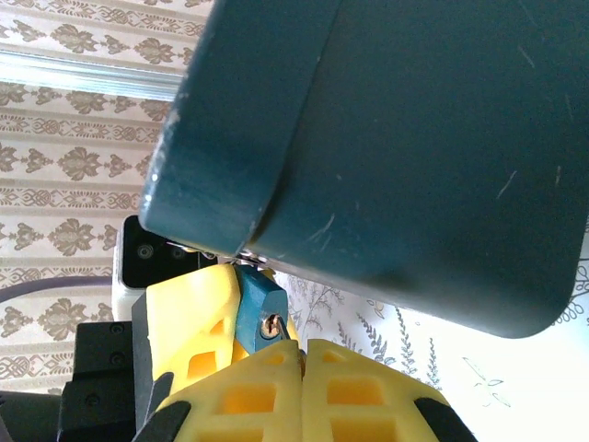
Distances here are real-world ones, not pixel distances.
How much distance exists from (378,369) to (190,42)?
73.0cm

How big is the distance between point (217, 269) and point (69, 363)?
0.620 metres

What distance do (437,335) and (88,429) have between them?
0.147 meters

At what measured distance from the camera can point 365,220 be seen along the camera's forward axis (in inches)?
2.10

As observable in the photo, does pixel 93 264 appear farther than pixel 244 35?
Yes

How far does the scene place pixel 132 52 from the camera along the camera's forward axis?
2.232 ft

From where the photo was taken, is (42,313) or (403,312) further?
(42,313)

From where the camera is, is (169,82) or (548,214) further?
(169,82)

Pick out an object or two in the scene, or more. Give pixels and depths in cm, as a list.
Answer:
- small blue padlock (256, 304): 11.2 cm
- thin dark key (279, 326): 11.8 cm
- dark-blue painted box (414, 138): 5.4 cm

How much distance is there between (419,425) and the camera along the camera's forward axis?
0.056 meters

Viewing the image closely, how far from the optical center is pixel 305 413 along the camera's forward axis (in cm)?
6.0

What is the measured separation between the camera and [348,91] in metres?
0.050

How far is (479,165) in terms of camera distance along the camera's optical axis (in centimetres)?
5.8

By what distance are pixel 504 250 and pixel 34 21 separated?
31.33 inches

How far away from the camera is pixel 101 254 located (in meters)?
0.645

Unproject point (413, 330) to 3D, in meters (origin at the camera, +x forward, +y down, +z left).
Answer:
(0.168, 0.051, -0.055)

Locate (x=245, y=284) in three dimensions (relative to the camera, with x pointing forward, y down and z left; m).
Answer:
(0.117, 0.021, 0.017)

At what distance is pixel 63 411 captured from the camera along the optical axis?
0.462ft
